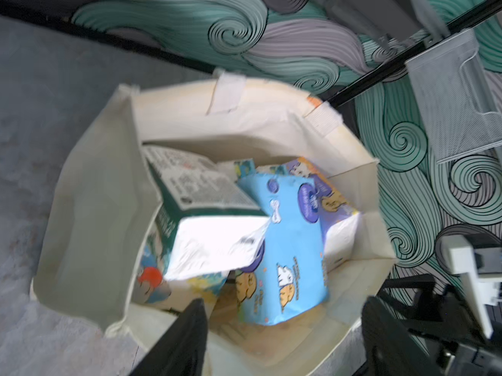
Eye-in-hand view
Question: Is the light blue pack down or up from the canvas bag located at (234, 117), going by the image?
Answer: down

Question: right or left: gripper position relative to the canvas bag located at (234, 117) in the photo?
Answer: right

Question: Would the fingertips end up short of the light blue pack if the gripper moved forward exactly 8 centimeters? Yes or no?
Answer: yes

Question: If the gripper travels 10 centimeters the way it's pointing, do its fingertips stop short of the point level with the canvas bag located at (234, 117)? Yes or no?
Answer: yes

